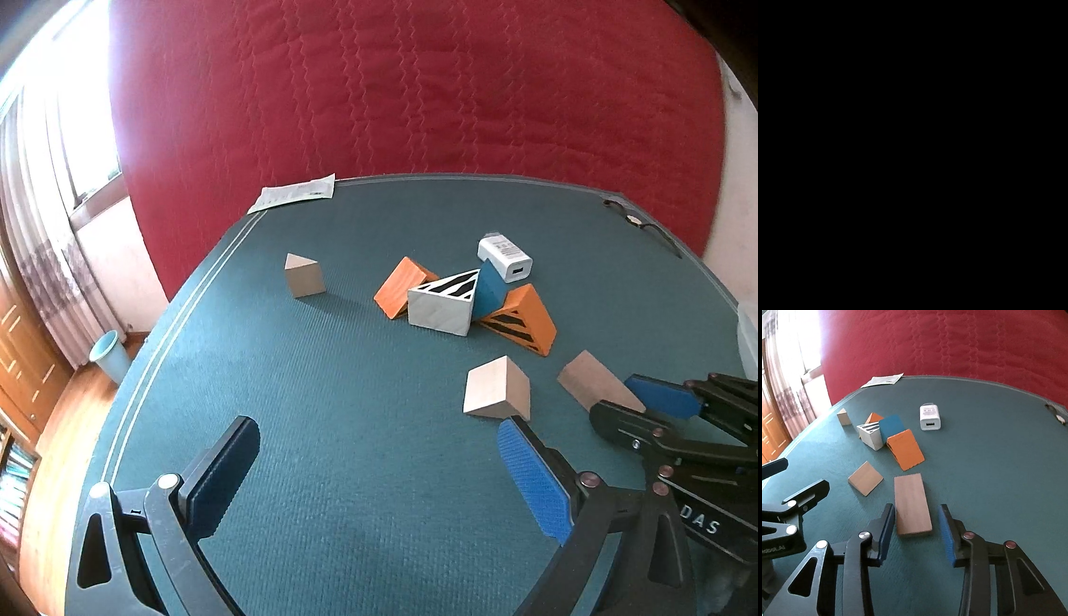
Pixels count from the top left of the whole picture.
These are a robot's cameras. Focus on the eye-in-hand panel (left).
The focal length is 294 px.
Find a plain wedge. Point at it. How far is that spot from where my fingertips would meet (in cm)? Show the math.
Where the fingertips would meet: at (380, 407), depth ≈ 13.1 cm
Plain wedge: at (305, 275), depth ≈ 22.3 cm
Ahead = object depth − fingertip depth = 22.3 − 13.1 = 9.2 cm
Right of the fingertips ≈ -6.0 cm
Down from the fingertips ≈ -7.8 cm
Straight-line distance = √(ahead² + right² + down²) = √(9.2² + (-6.0)² + (-7.8)²) = 13.5 cm
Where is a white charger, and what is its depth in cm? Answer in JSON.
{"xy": [505, 259], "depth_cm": 20.9}
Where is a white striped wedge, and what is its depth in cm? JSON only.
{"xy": [443, 304], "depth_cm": 17.4}
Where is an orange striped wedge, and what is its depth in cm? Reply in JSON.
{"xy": [521, 320], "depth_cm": 15.9}
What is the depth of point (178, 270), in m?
0.679
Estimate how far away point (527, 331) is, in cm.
16.2
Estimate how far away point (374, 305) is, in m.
0.214
